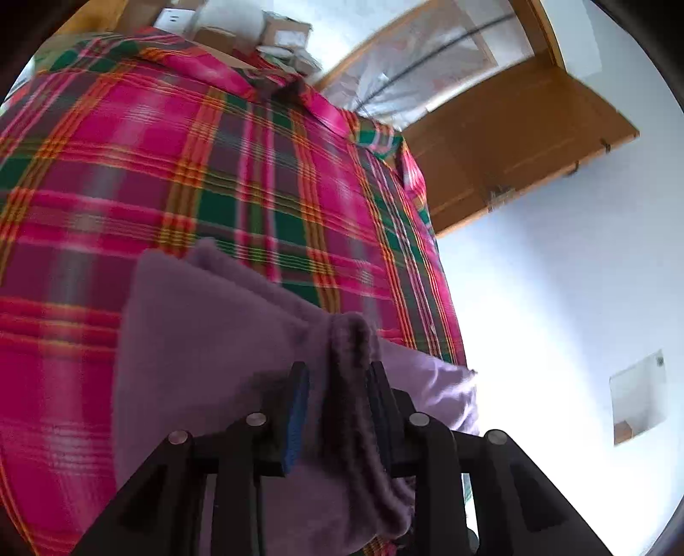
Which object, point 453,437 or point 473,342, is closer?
point 453,437

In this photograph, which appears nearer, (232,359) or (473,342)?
(232,359)

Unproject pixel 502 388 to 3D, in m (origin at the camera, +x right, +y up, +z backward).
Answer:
(0.910, -0.501, -1.193)

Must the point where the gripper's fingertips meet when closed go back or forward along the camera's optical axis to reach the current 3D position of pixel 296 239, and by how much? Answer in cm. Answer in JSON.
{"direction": "forward", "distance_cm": 11.3}

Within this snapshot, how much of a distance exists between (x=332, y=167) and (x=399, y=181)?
24.8 cm

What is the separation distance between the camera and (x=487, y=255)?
1352 millimetres

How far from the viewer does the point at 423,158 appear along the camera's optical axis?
4.814ft

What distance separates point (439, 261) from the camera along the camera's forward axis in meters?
0.529

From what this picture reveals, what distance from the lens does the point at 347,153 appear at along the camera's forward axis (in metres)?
0.411

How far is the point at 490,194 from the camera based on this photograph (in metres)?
1.073

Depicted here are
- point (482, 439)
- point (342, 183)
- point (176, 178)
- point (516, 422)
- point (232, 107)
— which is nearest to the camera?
point (482, 439)

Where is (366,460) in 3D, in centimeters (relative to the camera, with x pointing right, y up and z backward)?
(1.4, -8.3, -11.6)

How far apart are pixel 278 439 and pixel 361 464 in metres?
0.067

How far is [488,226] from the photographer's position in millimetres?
1350

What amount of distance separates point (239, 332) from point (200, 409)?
0.143 ft

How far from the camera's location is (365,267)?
12.09 inches

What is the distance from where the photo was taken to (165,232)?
151mm

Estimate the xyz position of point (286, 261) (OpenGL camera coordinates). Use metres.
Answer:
(-0.047, 0.032, -0.224)

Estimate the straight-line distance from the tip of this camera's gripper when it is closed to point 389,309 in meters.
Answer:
0.195

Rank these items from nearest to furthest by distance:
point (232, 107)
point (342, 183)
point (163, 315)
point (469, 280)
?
point (163, 315)
point (232, 107)
point (342, 183)
point (469, 280)

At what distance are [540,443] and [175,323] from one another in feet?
5.455

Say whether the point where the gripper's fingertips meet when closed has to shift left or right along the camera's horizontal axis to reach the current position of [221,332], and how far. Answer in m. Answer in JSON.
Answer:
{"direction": "left", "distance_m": 0.058}

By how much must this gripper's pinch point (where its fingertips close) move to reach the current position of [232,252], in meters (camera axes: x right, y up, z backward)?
(-0.083, 0.070, -0.058)

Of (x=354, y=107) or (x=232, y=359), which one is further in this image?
(x=354, y=107)

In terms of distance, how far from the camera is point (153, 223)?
14.6cm

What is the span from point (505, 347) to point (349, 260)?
1.340 meters

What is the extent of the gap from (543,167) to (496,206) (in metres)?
0.348
